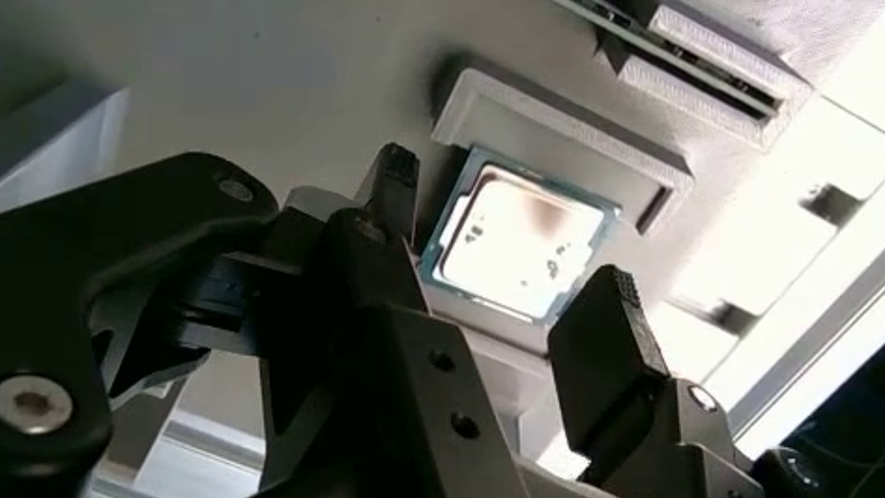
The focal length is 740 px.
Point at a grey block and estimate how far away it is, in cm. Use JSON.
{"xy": [491, 109], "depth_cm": 15.9}
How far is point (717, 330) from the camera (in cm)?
21.0
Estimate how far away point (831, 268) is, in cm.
19.7
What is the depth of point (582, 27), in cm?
15.8
